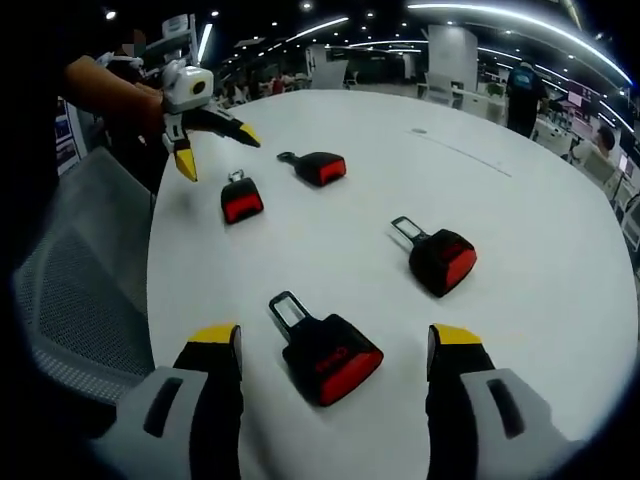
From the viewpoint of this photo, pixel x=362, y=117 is 59 cm away.
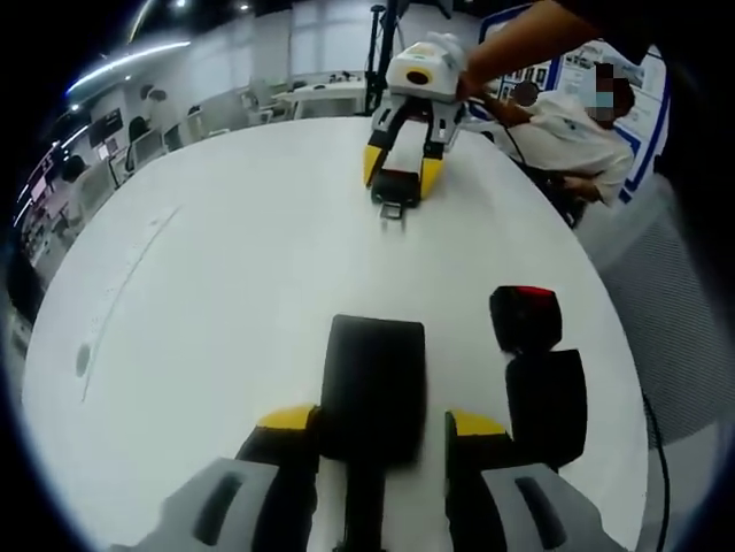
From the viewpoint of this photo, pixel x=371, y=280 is 18 cm away.
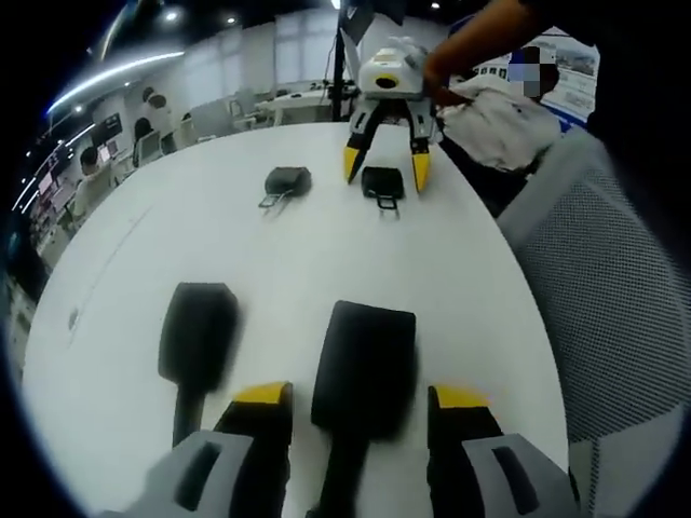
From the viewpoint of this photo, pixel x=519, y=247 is 23 cm away.
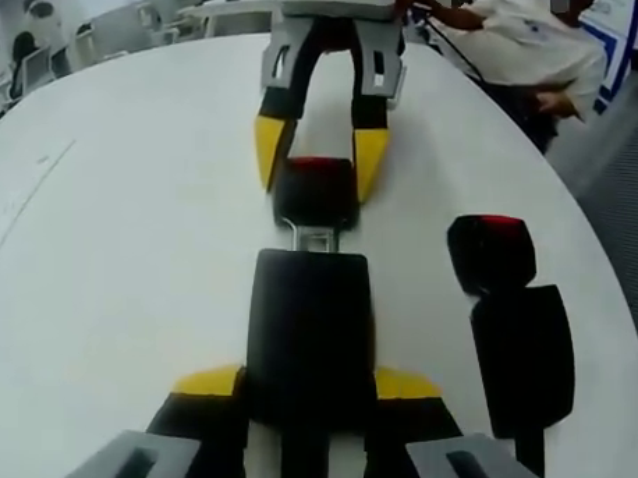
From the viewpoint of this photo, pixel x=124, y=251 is 16 cm away.
